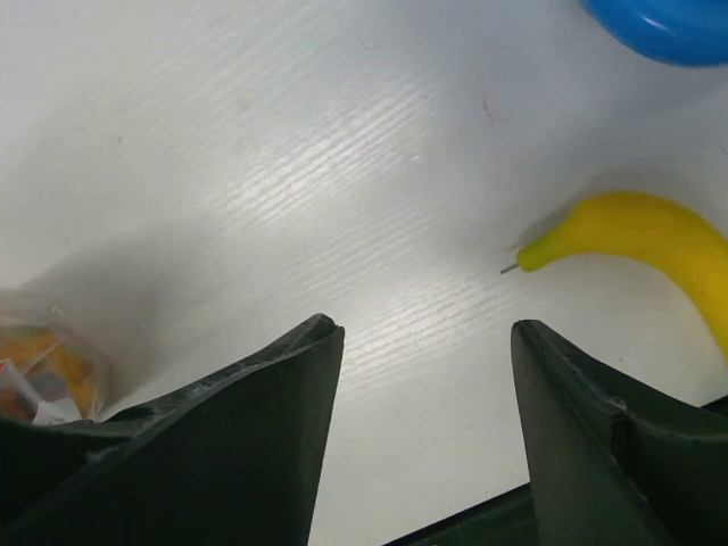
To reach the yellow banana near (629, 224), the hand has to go right.
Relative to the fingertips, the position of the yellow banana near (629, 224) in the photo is higher.
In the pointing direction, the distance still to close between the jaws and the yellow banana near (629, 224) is 93 millimeters.
